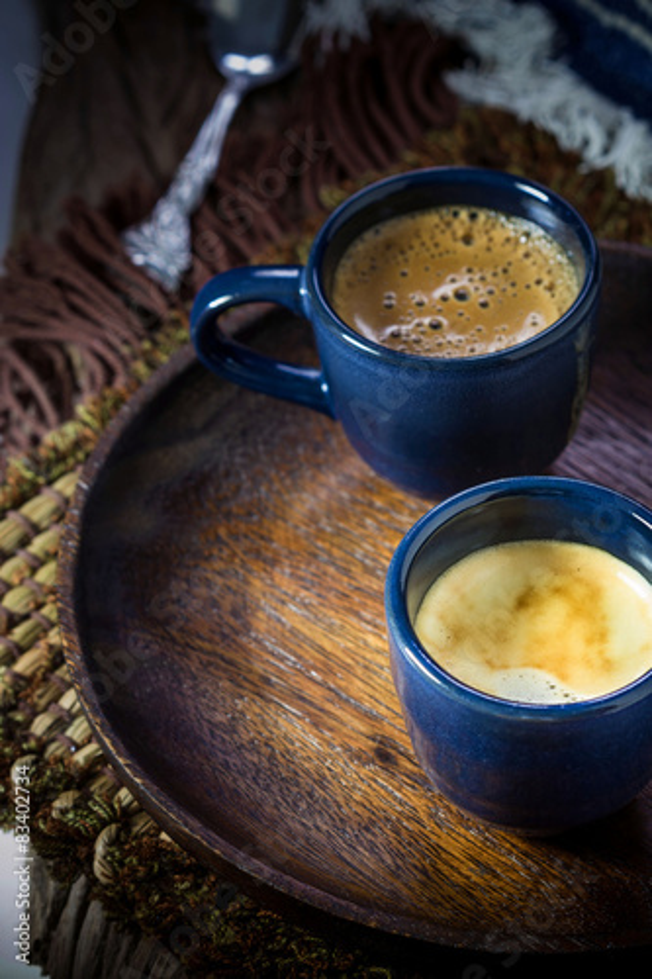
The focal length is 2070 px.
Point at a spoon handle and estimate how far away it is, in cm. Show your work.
Pixel: (183, 196)
Opposite edges: (149, 275), (239, 77)
Apparent size = sqrt((239 - 149)^2 + (275 - 77)^2) = 217 px
True size: about 6.0 cm
Distance = focal length * true size / apparent size = 2070 * 6.0 / 217 = 57.2 cm
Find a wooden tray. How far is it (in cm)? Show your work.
Pixel: (302, 656)
Opposite edges: (155, 380), (502, 950)
Apparent size = sqrt((502 - 155)^2 + (950 - 380)^2) = 667 px
True size: about 14.6 cm
Distance = focal length * true size / apparent size = 2070 * 14.6 / 667 = 45.3 cm
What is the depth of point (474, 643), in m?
0.420
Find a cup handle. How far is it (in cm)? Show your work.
Pixel: (241, 355)
Opposite edges: (218, 275), (331, 416)
Apparent size = sqrt((331 - 218)^2 + (416 - 275)^2) = 181 px
True size: about 4.1 cm
Distance = focal length * true size / apparent size = 2070 * 4.1 / 181 = 46.9 cm
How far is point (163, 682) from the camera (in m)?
0.452
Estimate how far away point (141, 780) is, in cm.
42.7
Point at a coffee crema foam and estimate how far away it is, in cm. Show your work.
Pixel: (453, 282)
Opposite edges: (333, 286), (576, 277)
Apparent size = sqrt((576 - 333)^2 + (286 - 277)^2) = 243 px
True size: about 5.6 cm
Distance = focal length * true size / apparent size = 2070 * 5.6 / 243 = 47.7 cm
